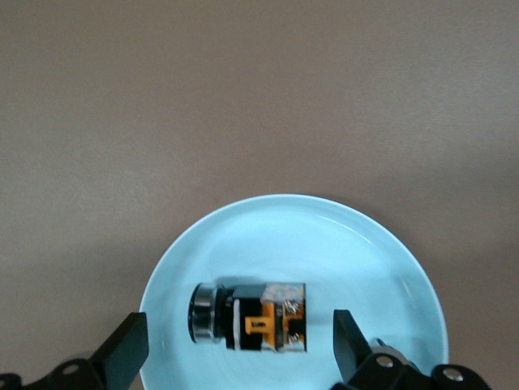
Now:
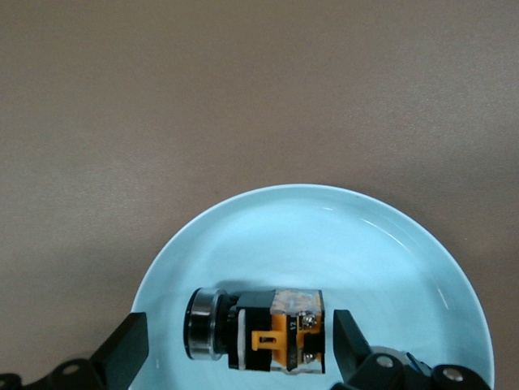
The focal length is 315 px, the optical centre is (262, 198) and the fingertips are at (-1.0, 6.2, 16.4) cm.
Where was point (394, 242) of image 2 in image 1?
[368, 244]
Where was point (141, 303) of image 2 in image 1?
[150, 295]
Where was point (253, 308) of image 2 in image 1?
[246, 298]
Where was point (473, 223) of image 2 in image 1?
[436, 228]
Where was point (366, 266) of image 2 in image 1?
[344, 264]
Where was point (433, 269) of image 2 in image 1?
[400, 268]
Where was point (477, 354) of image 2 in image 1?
[434, 339]
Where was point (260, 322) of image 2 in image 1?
[252, 310]
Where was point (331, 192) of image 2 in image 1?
[315, 201]
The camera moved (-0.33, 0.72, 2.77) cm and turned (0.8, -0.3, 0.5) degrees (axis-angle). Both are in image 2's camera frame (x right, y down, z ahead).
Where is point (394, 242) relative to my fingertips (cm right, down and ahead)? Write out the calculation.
In image 1: (368, 244)
Lens distortion: small
Corrected for the turn = (368, 244) rotated by (-0.8, 0.3, -0.5) degrees = (370, 248)
Disparity in x = 370 - 394 = -24 px
Pixels from centre = 370 - 262 = 108 px
Depth = (focal length * move right - pixels from centre * move ahead) / disparity = (315 * (-0.33) - 108 * 2.77) / (-24) = (-103.95 - 299.16) / (-24) = -403.11 / (-24) = 16.8 cm
Right of the camera = (x - centre x) * depth / focal length = (394 - 262) * 16.8 / 315 = 7.0 cm
Down from the camera = (y - centre y) * depth / focal length = (242 - 198) * 16.8 / 315 = 2.3 cm
Offset = (right, down, depth) - fingertips = (7.0, 2.3, 16.8) - (-1.0, 6.2, 16.4) = (8.0, -3.9, 0.4) cm
Between the fingers? no
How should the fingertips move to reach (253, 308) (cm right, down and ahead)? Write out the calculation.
In image 1: (246, 298)
Lens distortion: small
Corrected for the turn = (246, 298) rotated by (-0.8, 0.3, -0.5) degrees = (248, 303)
Disparity in x = 248 - 253 = -5 px, too small to triangulate
Depth by eye ≈ 14.7 cm
Right of the camera = (x - centre x) * depth / focal length = (253 - 262) * 14.7 / 315 = -0.4 cm
Down from the camera = (y - centre y) * depth / focal length = (308 - 198) * 14.7 / 315 = 5.1 cm
Offset = (right, down, depth) - fingertips = (-0.4, 5.1, 14.7) - (-1.0, 6.2, 16.4) = (0.6, -1.1, -1.7) cm
Between the fingers? maybe
